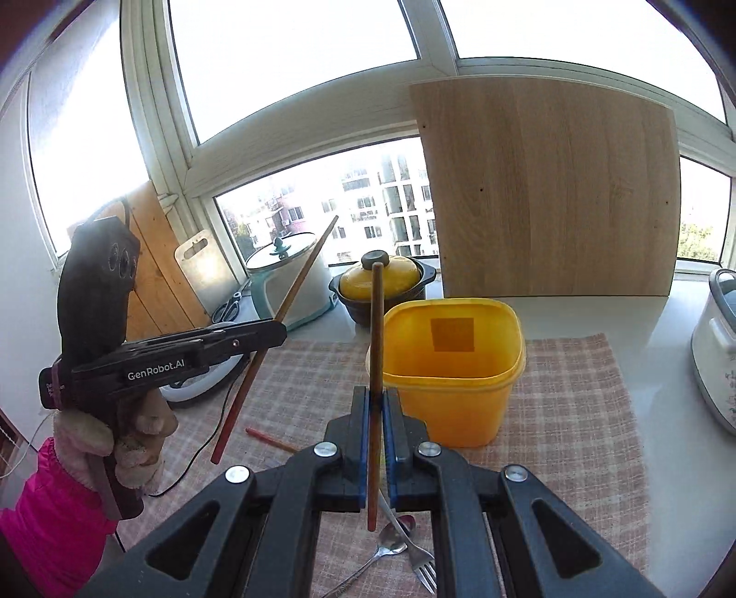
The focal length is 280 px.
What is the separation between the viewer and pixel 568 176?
34.6cm

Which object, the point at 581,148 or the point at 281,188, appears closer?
the point at 581,148

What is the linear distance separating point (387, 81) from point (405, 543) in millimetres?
666

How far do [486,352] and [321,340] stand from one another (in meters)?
0.316

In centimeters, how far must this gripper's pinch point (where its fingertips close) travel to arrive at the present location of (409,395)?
11.8

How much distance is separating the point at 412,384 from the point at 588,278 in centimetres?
45.4

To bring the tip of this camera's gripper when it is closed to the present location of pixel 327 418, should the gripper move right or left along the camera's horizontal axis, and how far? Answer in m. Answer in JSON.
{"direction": "left", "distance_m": 0.062}

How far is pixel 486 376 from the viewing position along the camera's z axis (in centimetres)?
32.6

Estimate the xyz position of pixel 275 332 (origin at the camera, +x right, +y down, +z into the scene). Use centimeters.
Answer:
(-6.6, 0.9, 19.1)

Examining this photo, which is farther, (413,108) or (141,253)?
(141,253)

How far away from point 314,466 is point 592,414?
36.8cm

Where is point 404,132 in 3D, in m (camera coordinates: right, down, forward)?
(0.064, -0.355, 0.447)

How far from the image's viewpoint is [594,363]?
0.322 meters

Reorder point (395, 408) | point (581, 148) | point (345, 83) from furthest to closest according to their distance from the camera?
point (345, 83) → point (581, 148) → point (395, 408)

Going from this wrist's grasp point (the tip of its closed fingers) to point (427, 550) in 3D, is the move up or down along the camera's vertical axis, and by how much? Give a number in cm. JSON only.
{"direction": "down", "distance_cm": 19.5}

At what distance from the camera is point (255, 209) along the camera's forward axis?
689 mm

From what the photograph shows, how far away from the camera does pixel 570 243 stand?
1.330 ft

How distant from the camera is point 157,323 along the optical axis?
1.809 feet

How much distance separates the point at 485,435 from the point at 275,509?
0.907 ft

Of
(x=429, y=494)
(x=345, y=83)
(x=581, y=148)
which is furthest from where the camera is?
(x=345, y=83)

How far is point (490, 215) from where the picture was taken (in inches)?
17.10

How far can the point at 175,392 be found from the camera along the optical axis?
44.6cm

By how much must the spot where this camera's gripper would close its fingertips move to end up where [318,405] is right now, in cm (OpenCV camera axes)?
(-7.9, 9.2, 27.5)

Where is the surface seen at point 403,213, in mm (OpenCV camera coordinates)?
(74, -243, 609)

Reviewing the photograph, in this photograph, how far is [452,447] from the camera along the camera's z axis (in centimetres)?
30.1

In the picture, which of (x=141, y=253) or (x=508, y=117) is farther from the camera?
(x=141, y=253)

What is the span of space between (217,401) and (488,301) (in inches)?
18.63
